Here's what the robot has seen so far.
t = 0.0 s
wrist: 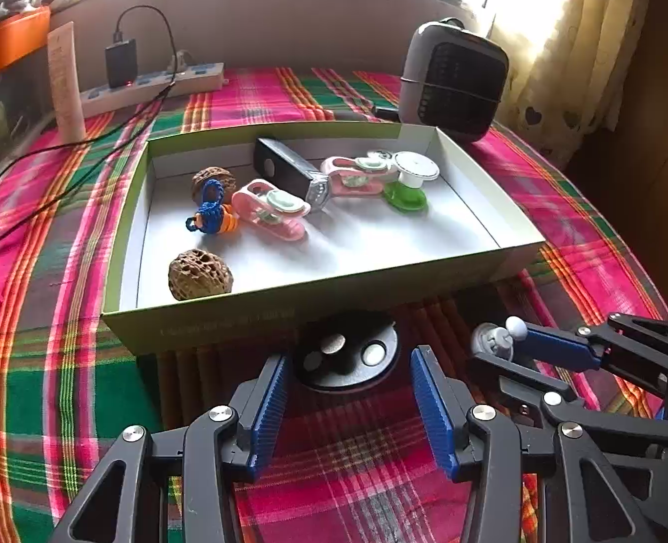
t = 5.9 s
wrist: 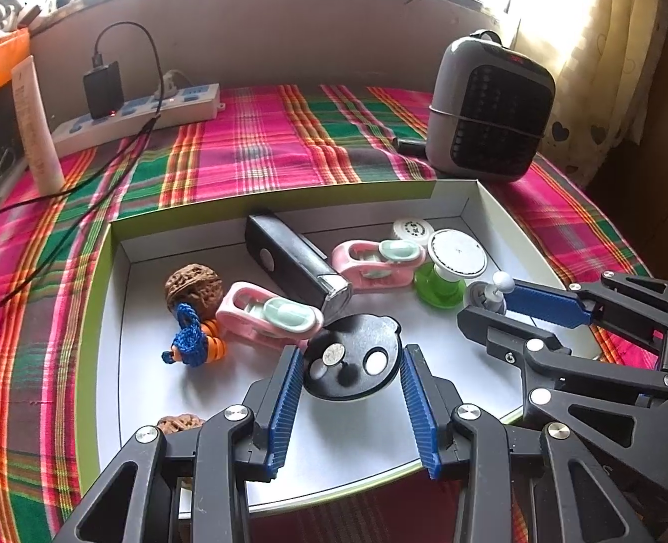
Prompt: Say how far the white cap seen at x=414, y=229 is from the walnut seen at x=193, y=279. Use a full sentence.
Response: The estimated distance from the walnut seen at x=193, y=279 to the white cap seen at x=414, y=229 is 125 mm.

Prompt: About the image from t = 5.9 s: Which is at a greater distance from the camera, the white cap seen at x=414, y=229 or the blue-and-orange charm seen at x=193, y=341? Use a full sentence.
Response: Looking at the white cap seen at x=414, y=229 and the blue-and-orange charm seen at x=193, y=341, the one further back is the white cap.

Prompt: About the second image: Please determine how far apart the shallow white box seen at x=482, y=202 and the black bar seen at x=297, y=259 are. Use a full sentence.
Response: Between the shallow white box seen at x=482, y=202 and the black bar seen at x=297, y=259, the distance is 140 mm.

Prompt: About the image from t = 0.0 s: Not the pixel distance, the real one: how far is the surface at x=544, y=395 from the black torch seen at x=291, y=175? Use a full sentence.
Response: The distance from the surface at x=544, y=395 to the black torch seen at x=291, y=175 is 179 mm.

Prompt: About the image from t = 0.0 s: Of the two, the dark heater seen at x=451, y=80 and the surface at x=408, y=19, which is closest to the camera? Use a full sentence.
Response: Between the dark heater seen at x=451, y=80 and the surface at x=408, y=19, the lens is nearest to the dark heater seen at x=451, y=80.

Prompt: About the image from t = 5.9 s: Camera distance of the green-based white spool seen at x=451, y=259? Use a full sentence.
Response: From where the picture was taken, the green-based white spool seen at x=451, y=259 is about 147 mm away.

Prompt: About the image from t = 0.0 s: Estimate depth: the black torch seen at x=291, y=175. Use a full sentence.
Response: Along the camera's viewing axis, the black torch seen at x=291, y=175 is 185 mm out.

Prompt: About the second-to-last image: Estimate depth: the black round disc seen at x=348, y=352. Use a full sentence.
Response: The black round disc seen at x=348, y=352 has a depth from the camera of 121 mm.

